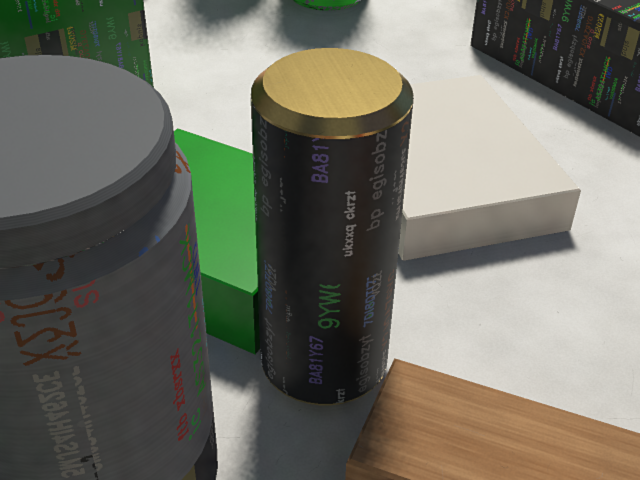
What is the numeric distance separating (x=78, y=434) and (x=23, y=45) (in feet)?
0.940

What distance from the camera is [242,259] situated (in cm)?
36.0

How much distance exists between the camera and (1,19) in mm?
444

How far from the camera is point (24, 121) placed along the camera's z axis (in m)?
0.223

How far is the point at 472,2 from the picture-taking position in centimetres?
64.0

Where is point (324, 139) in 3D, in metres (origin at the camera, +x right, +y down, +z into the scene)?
(0.001, -0.030, 0.262)

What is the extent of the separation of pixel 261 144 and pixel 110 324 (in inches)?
3.41

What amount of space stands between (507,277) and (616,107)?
0.163 meters

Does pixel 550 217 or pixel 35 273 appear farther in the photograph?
pixel 550 217

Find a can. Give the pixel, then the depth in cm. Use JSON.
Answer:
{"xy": [328, 218], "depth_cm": 28.1}

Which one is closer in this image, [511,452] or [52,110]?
[52,110]

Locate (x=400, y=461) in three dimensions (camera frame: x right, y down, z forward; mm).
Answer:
(27, 74, 291)

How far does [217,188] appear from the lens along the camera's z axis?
0.398 meters

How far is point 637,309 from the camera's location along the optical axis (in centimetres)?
39.3

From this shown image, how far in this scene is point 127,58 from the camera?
49.6cm

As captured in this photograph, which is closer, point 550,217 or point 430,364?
point 430,364

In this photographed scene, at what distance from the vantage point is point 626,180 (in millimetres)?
470

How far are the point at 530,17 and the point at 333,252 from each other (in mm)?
308
